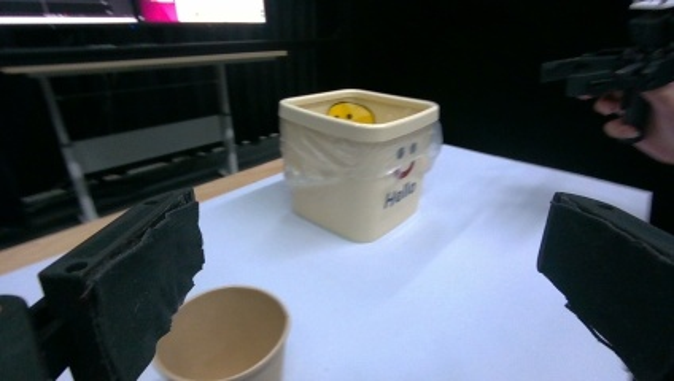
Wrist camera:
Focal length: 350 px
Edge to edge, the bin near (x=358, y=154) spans 0.194 meters.
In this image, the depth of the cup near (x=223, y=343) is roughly 0.237 meters.
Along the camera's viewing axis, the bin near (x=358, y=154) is 0.366 meters out.
